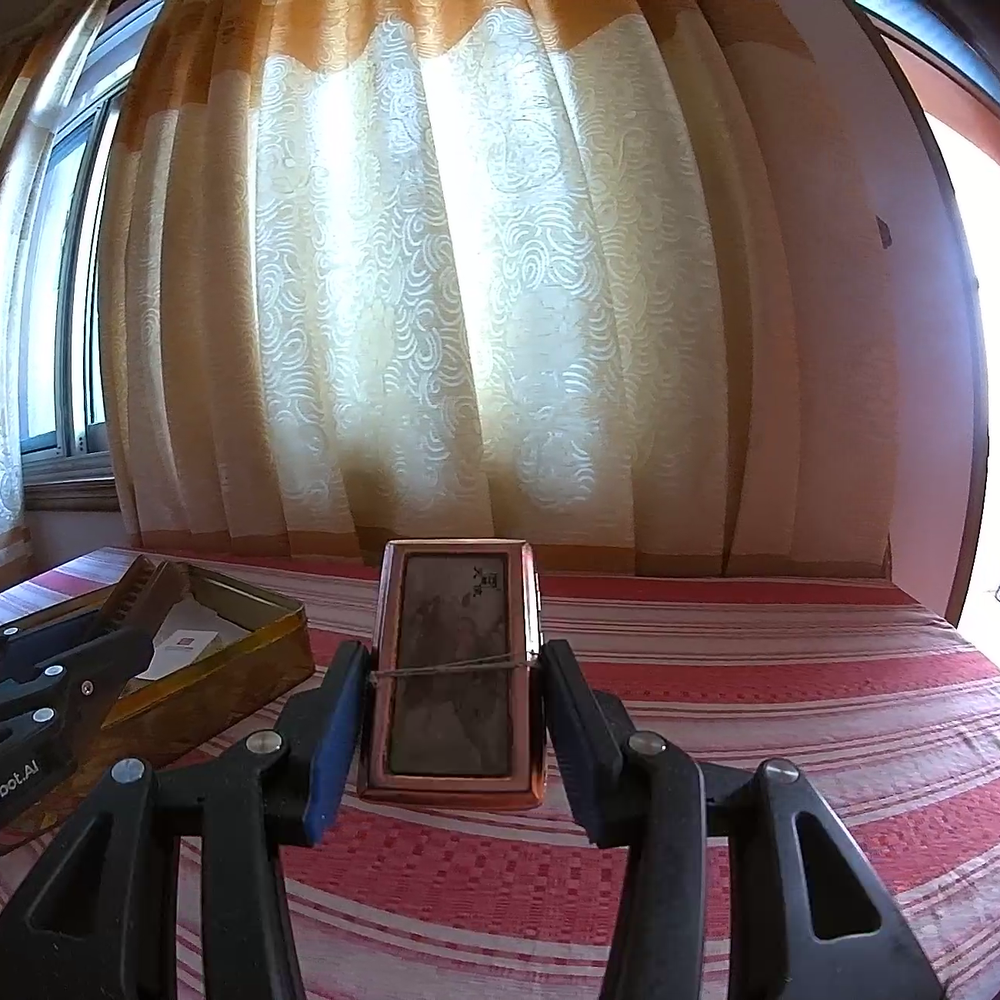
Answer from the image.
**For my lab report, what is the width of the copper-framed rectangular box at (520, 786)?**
~38mm

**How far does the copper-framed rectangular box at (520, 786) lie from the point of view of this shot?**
~91mm

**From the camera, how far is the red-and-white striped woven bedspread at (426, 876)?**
~162mm

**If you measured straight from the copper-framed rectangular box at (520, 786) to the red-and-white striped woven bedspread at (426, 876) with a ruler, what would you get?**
~119mm

